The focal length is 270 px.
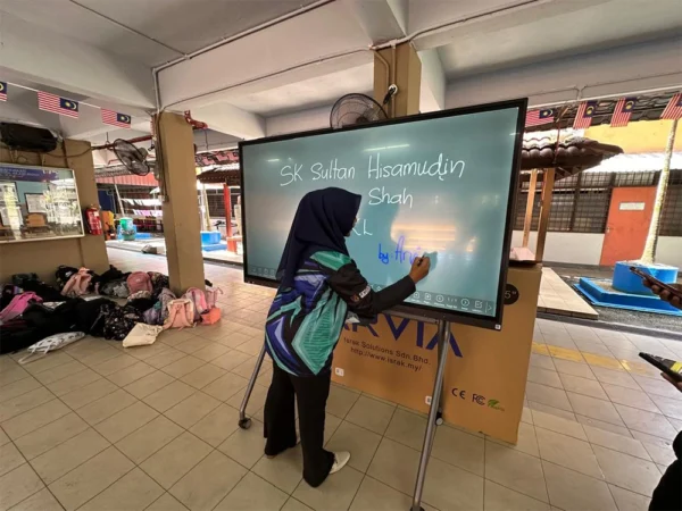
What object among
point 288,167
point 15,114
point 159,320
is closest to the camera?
point 288,167

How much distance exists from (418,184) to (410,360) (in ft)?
4.52

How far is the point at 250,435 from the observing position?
1.89m

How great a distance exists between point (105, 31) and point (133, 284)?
136 inches

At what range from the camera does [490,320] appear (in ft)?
4.66

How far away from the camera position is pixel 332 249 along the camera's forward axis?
1.30m

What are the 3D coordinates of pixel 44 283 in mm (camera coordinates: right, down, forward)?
(-5225, 491, 4750)

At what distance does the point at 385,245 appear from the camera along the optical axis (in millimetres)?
1688

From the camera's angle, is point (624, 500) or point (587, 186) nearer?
point (624, 500)

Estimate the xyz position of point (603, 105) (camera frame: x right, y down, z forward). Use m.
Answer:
(3.46, -1.99, 3.56)

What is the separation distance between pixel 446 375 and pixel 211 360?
91.0 inches

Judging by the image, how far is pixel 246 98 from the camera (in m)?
4.45

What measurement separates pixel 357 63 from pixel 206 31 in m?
1.64

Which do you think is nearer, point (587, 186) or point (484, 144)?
point (484, 144)

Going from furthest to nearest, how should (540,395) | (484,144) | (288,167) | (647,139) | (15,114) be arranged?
1. (647,139)
2. (15,114)
3. (540,395)
4. (288,167)
5. (484,144)

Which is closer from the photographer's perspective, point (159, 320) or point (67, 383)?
point (67, 383)

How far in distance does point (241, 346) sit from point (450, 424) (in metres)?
2.29

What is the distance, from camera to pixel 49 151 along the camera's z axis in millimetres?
4711

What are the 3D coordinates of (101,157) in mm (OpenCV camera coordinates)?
(-7994, -3285, 8992)

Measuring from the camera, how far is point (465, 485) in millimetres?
1562

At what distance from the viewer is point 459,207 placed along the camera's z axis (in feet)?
4.78

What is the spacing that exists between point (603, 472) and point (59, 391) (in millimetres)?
4112

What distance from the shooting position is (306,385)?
137cm
